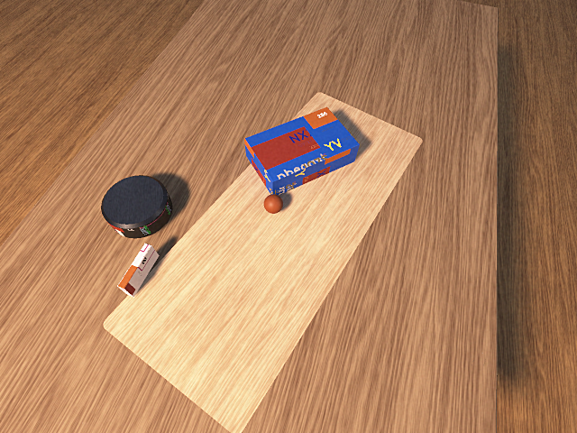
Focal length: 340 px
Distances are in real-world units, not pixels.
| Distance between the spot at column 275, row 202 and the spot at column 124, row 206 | 19.6 centimetres |
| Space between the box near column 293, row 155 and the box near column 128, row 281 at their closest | 17.4 centimetres |
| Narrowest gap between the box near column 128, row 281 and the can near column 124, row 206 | 2.6 centimetres |
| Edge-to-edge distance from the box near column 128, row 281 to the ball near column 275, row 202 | 15.2 centimetres |
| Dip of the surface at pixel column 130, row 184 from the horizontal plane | 0 deg |
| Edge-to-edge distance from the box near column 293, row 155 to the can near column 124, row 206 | 13.0 centimetres |
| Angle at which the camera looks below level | 59 deg |
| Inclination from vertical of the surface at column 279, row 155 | 90 deg |
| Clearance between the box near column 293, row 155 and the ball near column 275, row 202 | 0.5 centimetres |
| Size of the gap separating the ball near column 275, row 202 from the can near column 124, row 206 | 12.8 centimetres |
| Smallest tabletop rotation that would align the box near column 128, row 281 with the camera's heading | 17 deg |
